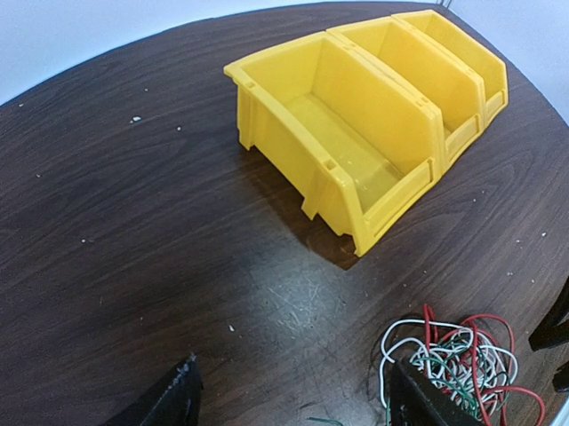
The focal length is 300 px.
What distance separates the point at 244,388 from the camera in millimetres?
193

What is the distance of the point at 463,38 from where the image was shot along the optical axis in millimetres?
329

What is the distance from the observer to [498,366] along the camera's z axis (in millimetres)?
216

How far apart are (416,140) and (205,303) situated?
0.735ft

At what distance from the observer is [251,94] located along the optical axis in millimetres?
207

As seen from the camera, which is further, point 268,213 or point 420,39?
point 420,39

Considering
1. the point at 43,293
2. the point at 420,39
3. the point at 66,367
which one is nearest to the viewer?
the point at 66,367

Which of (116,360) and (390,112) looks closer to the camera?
(116,360)

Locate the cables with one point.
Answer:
(458, 356)

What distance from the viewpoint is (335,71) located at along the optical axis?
0.887 feet

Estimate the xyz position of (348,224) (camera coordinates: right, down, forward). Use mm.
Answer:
(42, 1, 220)

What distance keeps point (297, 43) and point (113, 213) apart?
0.227 meters

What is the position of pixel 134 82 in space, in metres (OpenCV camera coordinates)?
(-0.192, -0.170, 0.304)

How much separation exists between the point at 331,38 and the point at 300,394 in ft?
1.023

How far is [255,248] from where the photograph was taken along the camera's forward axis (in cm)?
23.9

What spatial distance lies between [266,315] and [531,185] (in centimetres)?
38.4

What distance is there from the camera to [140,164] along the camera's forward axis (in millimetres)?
258

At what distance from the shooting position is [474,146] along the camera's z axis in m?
0.330
